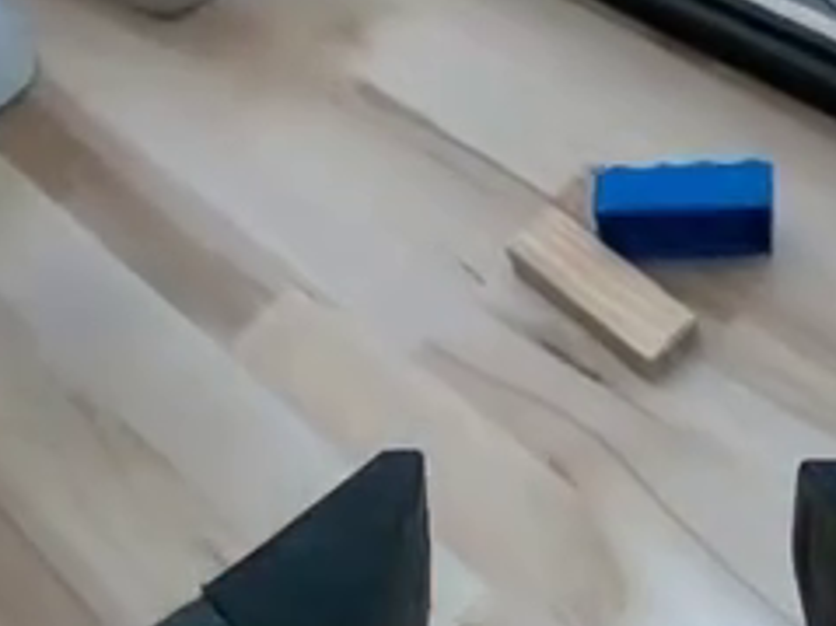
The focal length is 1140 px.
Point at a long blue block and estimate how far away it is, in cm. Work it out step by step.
Position in the image: (676, 211)
Edges: (592, 209), (771, 209)
Apparent size = 771 - 592 = 179 px
True size ≈ 6.3 cm
Depth = focal length * true size / apparent size = 1140 * 6.3 / 179 = 40.1 cm
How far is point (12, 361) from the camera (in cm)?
45.8
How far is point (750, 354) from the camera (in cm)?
40.1
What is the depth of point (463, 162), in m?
0.47
